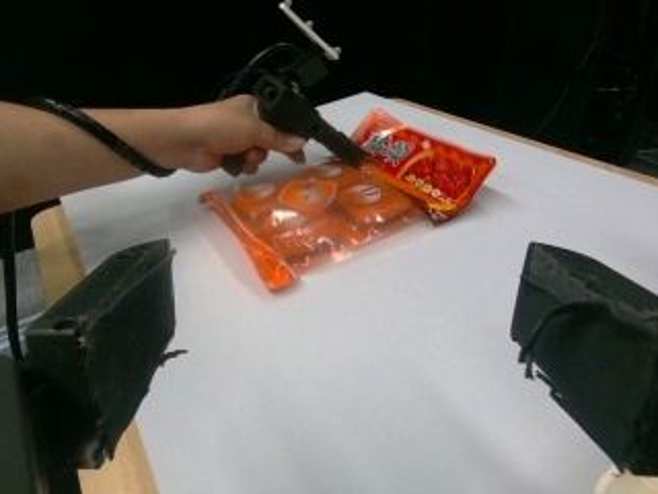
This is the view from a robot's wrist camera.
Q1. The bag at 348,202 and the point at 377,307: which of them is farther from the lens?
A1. the bag at 348,202

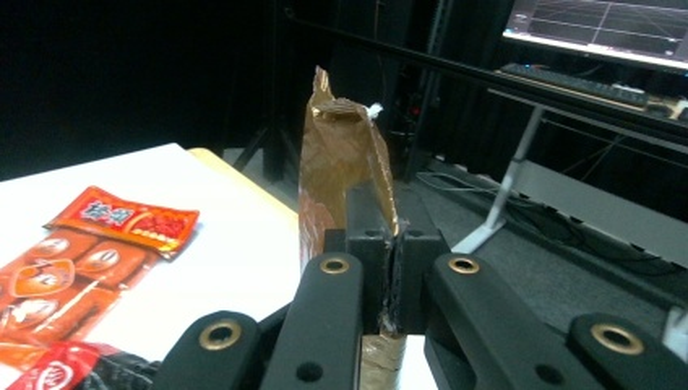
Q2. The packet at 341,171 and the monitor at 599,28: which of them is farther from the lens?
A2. the monitor

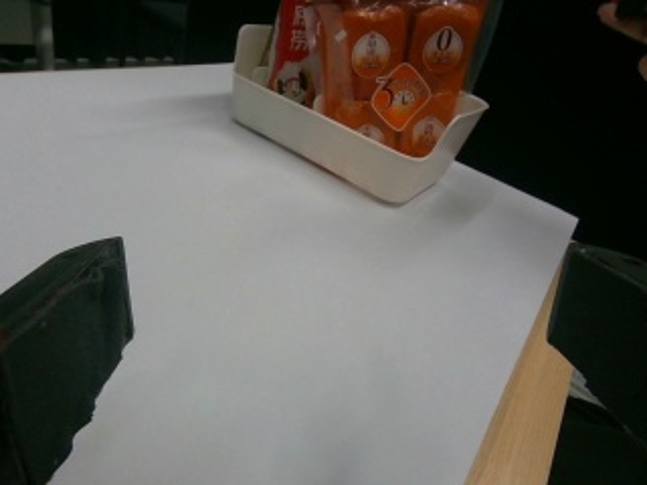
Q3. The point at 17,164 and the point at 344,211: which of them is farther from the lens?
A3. the point at 344,211

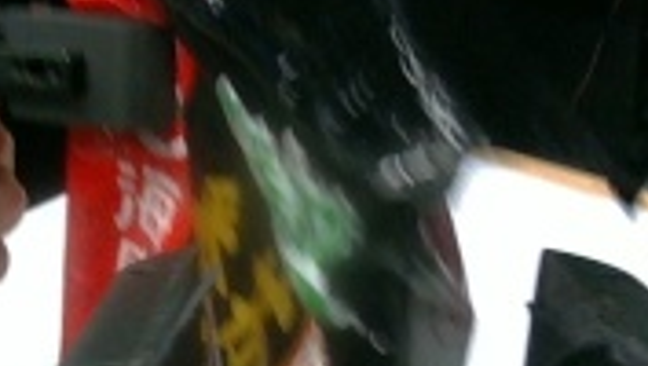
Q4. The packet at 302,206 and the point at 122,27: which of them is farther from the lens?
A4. the point at 122,27

